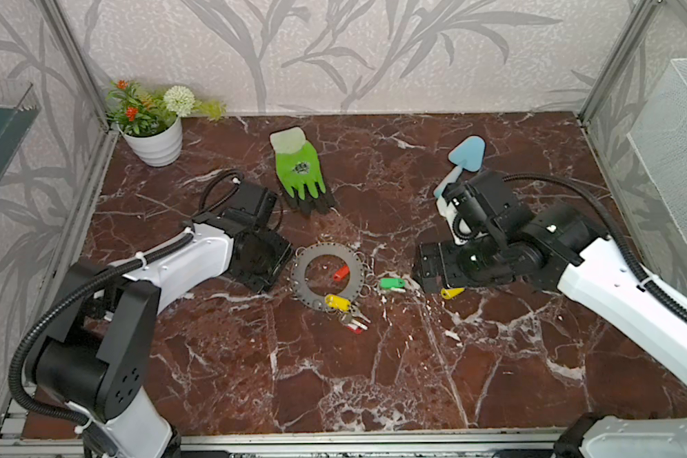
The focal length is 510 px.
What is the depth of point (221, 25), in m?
1.080
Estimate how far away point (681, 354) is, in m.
0.444
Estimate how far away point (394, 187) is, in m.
1.100
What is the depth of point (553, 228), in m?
0.531
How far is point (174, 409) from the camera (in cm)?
82.3
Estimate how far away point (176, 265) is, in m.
0.557
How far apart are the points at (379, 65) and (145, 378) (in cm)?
85.2
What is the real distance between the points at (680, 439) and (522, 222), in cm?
25.7
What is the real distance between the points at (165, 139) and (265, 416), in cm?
57.1
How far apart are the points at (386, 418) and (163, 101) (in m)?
0.729
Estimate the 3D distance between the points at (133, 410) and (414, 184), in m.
0.720
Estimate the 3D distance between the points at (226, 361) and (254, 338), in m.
0.059
